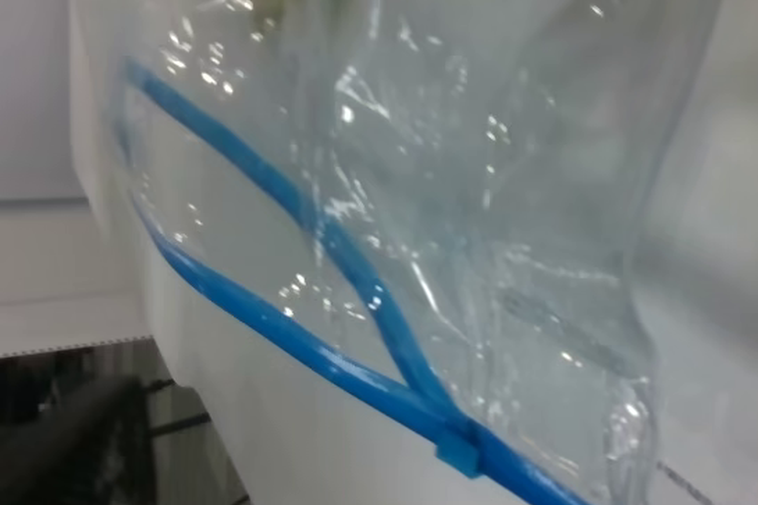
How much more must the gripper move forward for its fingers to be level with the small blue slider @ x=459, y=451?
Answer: ~1.8 inches
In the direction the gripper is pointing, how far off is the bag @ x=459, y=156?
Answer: ~5.0 inches
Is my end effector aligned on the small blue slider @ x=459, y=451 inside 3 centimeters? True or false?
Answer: False
